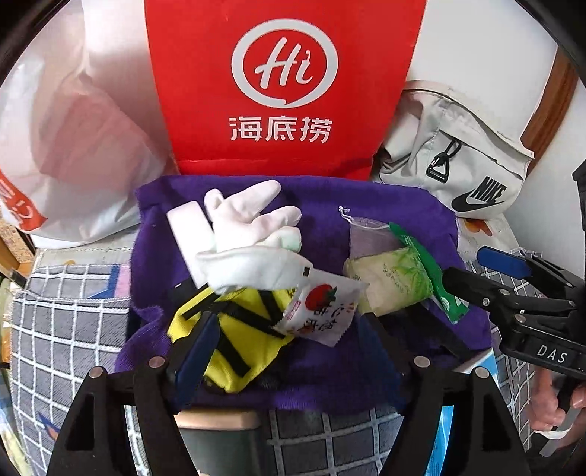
depth of the pale green tissue pack at pixel (393,281)
Give it in cm. -> 17.4
depth of the white strawberry sachet at pixel (319,310)
Give it in cm. -> 15.4
depth of the red Haidilao bag at pixel (285,83)
Give it in cm. -> 16.0
depth of pixel (314,86)
Give it in cm. -> 16.5
depth of the purple towel at pixel (367,206)
Give it in cm. -> 25.8
depth of the white Nike bag at pixel (460,165)
Give it in cm. -> 23.1
camera to the white glove at pixel (252,225) distance pls
Give it in cm. -> 14.7
How much farther off is pixel (431,254) than pixel (105,162) in cm? -> 8.2
